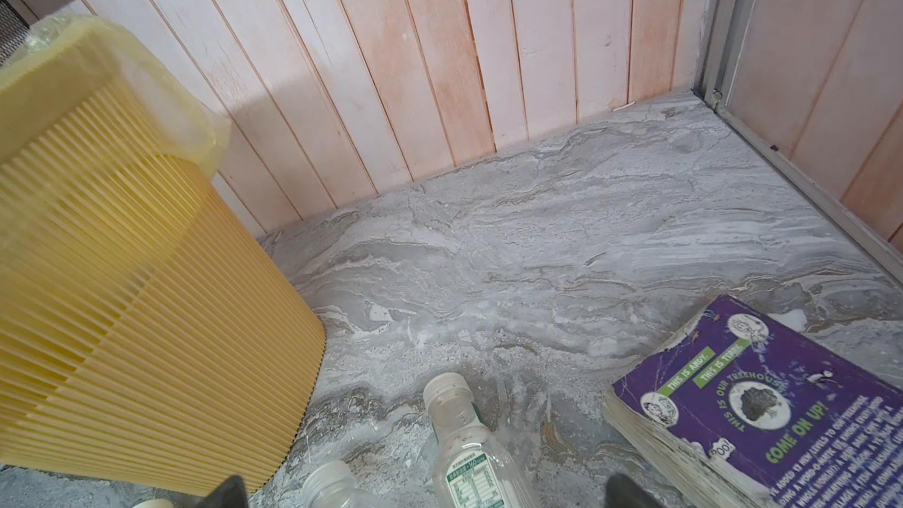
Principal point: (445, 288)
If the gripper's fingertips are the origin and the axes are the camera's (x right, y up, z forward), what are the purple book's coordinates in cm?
22.4, -3.4, 11.0
